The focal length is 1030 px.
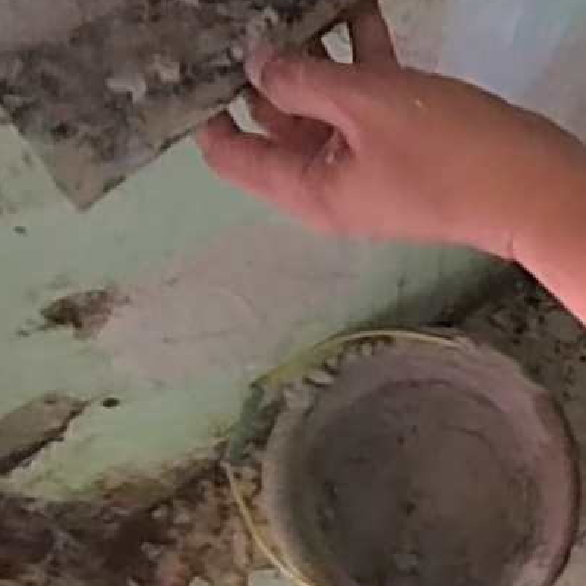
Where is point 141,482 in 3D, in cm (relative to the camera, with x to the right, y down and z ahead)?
(-15.6, 19.6, 111.3)

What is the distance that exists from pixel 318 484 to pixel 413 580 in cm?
14.3

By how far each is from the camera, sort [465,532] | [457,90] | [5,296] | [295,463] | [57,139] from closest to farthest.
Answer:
[457,90] < [57,139] < [5,296] < [295,463] < [465,532]

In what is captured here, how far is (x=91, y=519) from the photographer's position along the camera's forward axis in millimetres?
1082

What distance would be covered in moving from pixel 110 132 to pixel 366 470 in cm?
81.9

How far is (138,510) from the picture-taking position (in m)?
1.176

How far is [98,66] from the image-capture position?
41.3 centimetres

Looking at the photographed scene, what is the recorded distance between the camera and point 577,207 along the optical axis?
12.81 inches

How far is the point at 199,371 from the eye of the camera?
0.895m

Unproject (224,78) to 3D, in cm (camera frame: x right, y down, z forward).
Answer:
(-2.6, -8.3, 39.8)

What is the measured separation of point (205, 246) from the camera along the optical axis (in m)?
0.683

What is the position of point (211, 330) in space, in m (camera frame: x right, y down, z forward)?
(-0.062, 0.028, 0.807)

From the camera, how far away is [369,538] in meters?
1.121

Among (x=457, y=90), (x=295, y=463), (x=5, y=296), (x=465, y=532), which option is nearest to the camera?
(x=457, y=90)

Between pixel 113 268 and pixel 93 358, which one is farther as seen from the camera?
pixel 93 358

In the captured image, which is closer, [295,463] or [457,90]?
[457,90]

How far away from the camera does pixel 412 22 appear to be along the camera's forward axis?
1.872ft

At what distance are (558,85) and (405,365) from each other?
0.401m

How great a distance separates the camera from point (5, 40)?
0.415 metres

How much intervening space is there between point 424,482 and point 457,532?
65 millimetres

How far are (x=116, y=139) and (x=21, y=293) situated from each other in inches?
9.59

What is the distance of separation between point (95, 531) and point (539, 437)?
470 mm

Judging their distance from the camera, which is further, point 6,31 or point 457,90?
point 6,31
